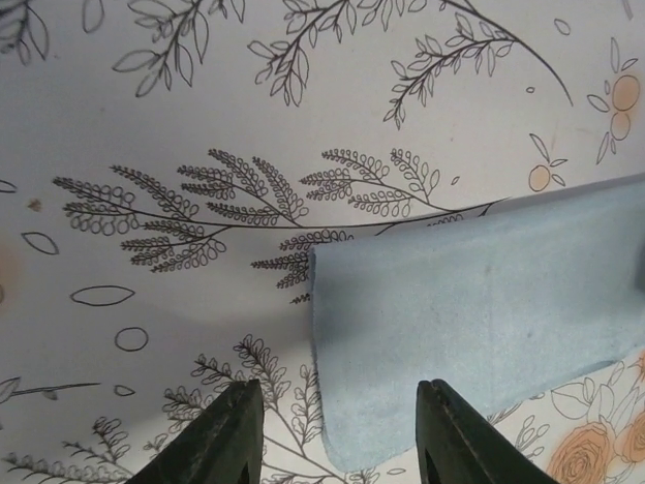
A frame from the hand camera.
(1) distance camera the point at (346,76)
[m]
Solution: 0.10
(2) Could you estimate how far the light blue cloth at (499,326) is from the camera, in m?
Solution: 0.14
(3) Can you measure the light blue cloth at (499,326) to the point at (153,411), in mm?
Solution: 101
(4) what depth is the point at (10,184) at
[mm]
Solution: 80
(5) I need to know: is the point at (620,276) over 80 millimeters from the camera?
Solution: Yes.
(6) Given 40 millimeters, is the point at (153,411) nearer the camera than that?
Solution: No.
